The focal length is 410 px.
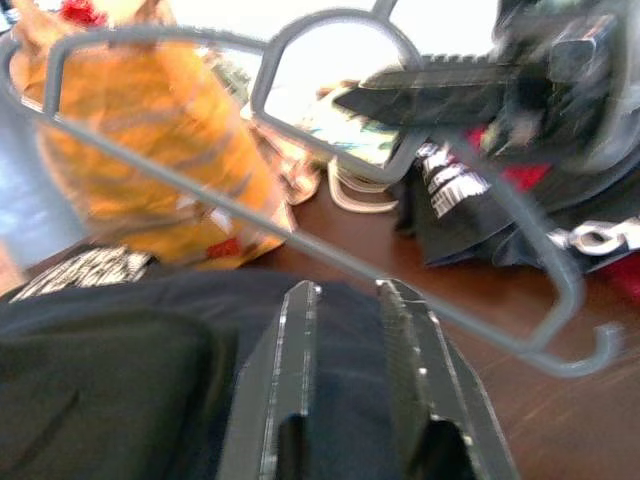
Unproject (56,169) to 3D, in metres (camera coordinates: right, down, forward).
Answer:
(-0.267, -0.069, 0.404)

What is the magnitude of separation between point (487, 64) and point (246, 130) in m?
0.251

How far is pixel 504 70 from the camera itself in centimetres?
17.0

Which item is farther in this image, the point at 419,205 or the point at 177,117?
the point at 419,205

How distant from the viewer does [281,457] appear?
6.2cm

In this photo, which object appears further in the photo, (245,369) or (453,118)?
(453,118)

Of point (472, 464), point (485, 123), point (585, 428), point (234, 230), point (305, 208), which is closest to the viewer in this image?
point (472, 464)

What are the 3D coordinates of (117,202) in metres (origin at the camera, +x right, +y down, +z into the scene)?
(-0.200, -0.035, 0.394)

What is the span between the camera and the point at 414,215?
0.509 m

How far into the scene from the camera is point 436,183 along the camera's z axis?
0.468 metres

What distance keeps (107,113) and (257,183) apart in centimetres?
14.5

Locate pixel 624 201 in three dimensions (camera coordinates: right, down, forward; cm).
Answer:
(28.3, -3.4, 38.1)

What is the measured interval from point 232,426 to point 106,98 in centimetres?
36.1

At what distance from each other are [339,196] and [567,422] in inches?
16.41

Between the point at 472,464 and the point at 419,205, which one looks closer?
the point at 472,464

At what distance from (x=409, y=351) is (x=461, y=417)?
0.015 meters

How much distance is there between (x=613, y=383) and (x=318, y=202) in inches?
17.21

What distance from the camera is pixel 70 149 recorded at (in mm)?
380

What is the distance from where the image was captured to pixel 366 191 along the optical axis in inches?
24.82

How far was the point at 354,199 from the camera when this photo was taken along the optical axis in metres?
0.624

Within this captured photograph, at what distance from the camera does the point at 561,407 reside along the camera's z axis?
0.310 meters

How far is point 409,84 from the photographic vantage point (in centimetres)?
18.3

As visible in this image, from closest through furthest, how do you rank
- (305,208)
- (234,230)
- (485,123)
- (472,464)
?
(472,464), (485,123), (234,230), (305,208)
